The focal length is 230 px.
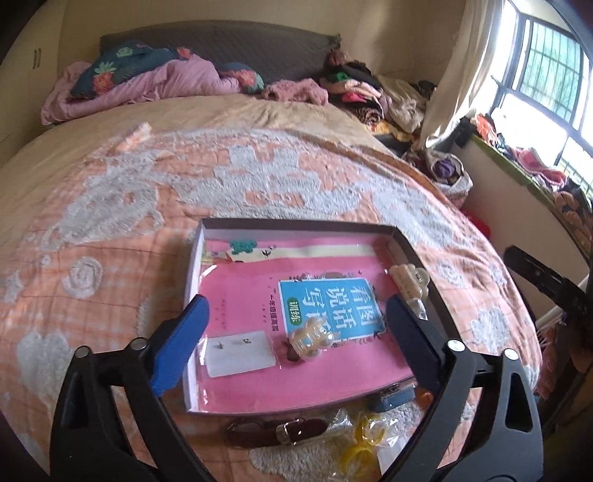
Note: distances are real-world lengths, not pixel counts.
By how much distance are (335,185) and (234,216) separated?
24.7 cm

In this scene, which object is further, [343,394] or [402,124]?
[402,124]

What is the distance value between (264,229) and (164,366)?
0.249 m

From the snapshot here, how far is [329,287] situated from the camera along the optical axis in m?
0.274

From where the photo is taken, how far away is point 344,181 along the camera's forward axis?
1.682 feet

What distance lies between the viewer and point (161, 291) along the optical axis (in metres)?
0.222

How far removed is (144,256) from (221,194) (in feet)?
0.576

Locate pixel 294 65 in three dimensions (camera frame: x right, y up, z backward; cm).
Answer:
(-1.1, 140.3, -149.0)

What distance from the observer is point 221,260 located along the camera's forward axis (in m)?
0.275

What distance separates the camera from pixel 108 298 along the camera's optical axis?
0.633ft

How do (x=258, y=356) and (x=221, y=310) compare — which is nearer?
(x=258, y=356)

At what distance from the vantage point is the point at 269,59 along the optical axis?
4.657ft

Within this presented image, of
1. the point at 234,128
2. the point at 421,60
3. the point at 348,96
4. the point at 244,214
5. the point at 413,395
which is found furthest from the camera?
the point at 421,60

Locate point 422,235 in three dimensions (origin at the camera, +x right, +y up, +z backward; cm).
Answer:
(25.9, 0.2, -41.9)

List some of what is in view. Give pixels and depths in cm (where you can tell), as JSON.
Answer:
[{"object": "metal buckle", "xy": [282, 432], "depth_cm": 10.5}, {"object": "clear bag", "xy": [365, 441]}, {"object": "shallow cardboard box tray", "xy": [297, 224], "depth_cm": 31.4}, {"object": "pink workbook", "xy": [256, 297], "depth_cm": 24.6}, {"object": "white earring card", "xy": [239, 352], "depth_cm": 18.8}, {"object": "small pearl-and-clear hair clip", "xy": [313, 339]}]

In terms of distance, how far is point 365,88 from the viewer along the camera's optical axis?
130.7 centimetres

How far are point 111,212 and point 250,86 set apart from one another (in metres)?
1.236

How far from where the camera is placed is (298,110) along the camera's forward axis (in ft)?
3.400
